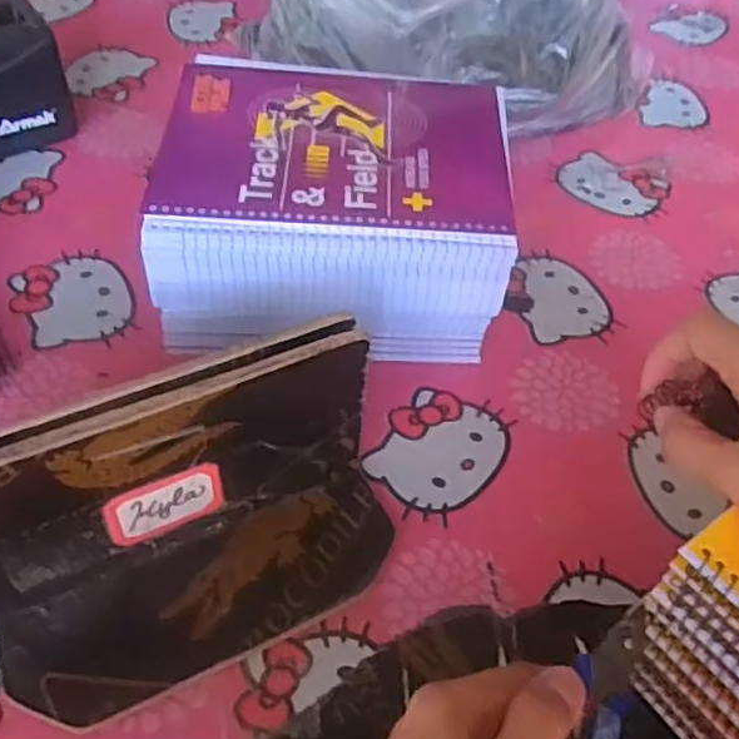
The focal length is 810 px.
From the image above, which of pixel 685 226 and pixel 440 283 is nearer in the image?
pixel 440 283

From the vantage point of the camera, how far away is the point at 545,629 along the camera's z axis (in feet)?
1.36

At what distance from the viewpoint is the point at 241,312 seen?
18.43 inches

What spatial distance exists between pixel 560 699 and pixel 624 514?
17.2cm

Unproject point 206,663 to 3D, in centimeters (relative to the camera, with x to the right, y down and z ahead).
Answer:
(-7.8, 14.0, 38.9)

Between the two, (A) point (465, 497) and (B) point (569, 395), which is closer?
(A) point (465, 497)

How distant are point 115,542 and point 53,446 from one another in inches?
3.34

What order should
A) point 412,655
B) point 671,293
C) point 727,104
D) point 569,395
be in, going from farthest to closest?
1. point 727,104
2. point 671,293
3. point 569,395
4. point 412,655

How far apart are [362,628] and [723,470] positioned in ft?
0.62

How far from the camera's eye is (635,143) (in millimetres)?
699

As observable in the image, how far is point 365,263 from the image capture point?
0.44 meters

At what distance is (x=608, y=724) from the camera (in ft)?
1.07

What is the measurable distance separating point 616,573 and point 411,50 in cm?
37.4

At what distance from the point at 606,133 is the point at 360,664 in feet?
1.68

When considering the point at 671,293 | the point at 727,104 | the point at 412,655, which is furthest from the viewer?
the point at 727,104

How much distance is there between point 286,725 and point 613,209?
17.81 inches

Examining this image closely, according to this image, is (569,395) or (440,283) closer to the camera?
(440,283)

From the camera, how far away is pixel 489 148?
0.48 m

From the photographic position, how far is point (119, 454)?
13.67 inches

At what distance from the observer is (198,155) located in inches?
17.97

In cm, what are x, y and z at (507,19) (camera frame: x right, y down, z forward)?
(10.3, -26.2, 59.8)

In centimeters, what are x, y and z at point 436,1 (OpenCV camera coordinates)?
(4.5, -24.5, 53.5)

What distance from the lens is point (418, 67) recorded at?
1.880 feet
